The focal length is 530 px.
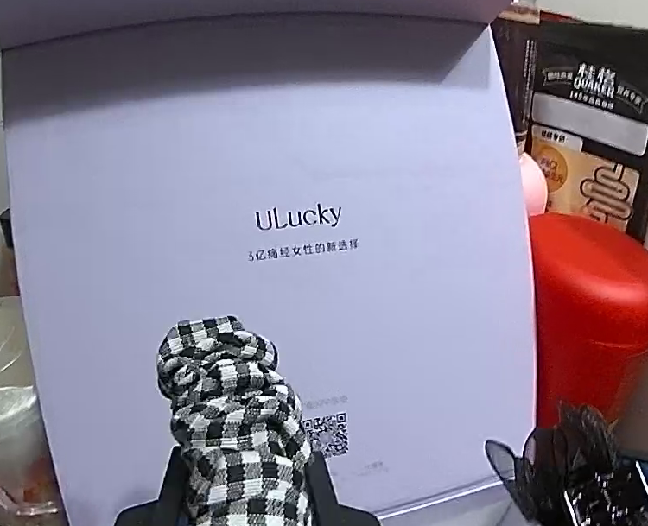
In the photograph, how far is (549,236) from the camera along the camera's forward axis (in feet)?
0.861

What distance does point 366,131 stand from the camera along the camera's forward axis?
0.218 meters

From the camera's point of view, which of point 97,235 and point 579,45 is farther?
point 579,45

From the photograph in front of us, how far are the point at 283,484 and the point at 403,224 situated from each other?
14.9 centimetres

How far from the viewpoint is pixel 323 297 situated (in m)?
0.211

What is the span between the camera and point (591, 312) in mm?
229

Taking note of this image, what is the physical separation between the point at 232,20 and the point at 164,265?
106 millimetres

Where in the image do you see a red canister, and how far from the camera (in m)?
[599,305], 0.227 m

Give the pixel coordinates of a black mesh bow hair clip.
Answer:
[581, 478]

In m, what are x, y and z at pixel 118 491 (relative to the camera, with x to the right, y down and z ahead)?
(-0.081, 0.091, 0.187)

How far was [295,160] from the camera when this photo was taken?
8.21 inches

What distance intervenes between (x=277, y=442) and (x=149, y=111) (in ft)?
0.477

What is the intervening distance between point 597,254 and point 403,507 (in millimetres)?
160

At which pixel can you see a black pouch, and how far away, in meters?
[599,132], 0.310 meters

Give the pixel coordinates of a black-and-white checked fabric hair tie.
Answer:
[236,521]

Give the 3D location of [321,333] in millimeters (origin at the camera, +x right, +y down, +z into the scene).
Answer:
(-1, 28, 211)

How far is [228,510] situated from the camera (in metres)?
0.079

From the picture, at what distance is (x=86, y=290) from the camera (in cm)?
18.5

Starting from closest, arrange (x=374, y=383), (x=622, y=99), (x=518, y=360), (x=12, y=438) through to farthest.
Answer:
(x=12, y=438)
(x=374, y=383)
(x=518, y=360)
(x=622, y=99)

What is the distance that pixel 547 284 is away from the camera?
0.789 feet

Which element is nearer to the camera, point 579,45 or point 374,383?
point 374,383
